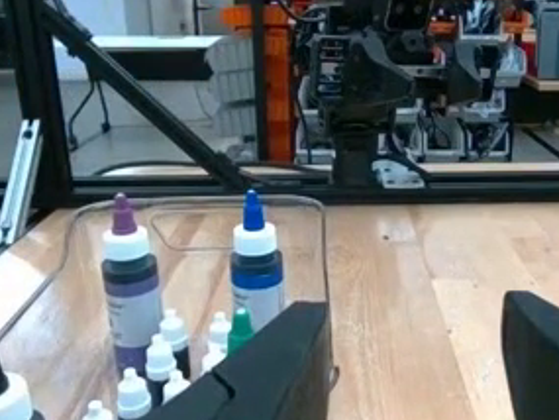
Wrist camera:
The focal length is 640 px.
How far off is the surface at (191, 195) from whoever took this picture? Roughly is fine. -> 77 cm.
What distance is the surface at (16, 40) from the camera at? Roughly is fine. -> 72 cm.
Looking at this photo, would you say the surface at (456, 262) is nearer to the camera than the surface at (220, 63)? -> Yes.
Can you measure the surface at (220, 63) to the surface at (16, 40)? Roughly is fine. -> 215 cm.
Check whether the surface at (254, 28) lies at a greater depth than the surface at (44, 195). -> Yes.
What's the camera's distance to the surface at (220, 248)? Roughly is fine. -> 64 cm.
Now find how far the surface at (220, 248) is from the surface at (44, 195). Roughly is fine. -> 25 cm.
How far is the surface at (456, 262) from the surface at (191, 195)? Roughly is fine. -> 33 cm.
